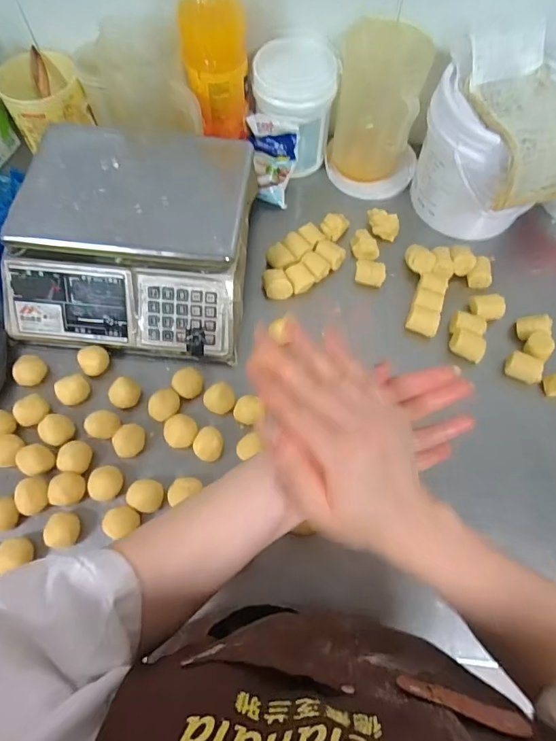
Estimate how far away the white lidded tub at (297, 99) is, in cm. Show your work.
Edges: (294, 35), (294, 178)
Actual size ~ 23.8 cm
Size in the image = 178 - 35 = 143 px
Focal length ~ 460 px
Distance = focal length * actual size / size in the image = 460 * 23.8 / 143 = 76.6 cm
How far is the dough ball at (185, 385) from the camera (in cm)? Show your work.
Edges: (187, 367), (187, 400)
Actual size ~ 4.7 cm
Size in the image = 400 - 367 = 33 px
Distance = focal length * actual size / size in the image = 460 * 4.7 / 33 = 65.5 cm
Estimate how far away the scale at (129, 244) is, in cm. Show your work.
Edges: (1, 241), (247, 241)
Actual size ~ 36.3 cm
Size in the image = 247 - 1 = 246 px
Distance = focal length * actual size / size in the image = 460 * 36.3 / 246 = 67.9 cm
